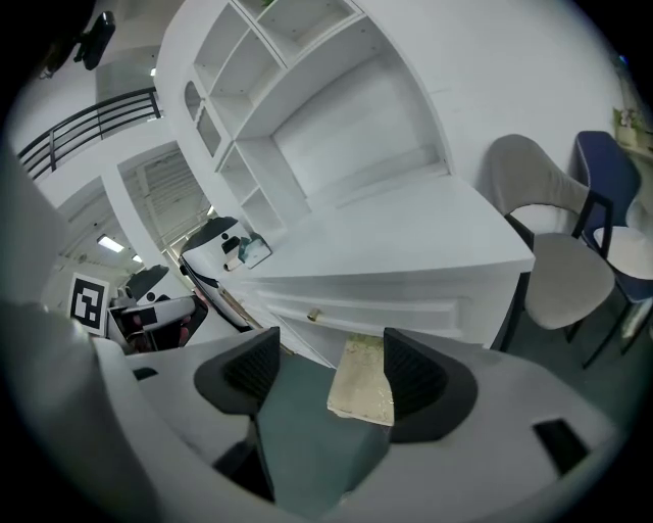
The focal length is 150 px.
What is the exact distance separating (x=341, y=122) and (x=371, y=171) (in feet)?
0.854

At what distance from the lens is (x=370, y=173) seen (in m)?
0.633

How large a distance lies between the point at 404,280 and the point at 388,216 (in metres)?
0.172

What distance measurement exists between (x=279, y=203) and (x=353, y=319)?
667 millimetres

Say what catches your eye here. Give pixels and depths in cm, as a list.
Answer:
- stool (363,384): 31.7 cm

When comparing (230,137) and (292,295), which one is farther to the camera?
(230,137)

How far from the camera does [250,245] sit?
43.4 centimetres

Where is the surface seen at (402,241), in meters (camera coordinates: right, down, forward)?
(0.100, -0.018, 0.197)

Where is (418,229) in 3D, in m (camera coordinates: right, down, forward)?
(0.128, -0.037, 0.201)

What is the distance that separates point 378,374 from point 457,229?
378mm

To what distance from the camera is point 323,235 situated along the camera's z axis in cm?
37.4

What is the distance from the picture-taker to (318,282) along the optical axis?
23.5 cm

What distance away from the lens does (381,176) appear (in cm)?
61.7

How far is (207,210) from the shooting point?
4871 mm

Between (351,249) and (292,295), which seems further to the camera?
(292,295)

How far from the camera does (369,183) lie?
2.178ft

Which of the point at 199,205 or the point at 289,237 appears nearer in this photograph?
the point at 289,237

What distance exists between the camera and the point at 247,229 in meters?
1.359
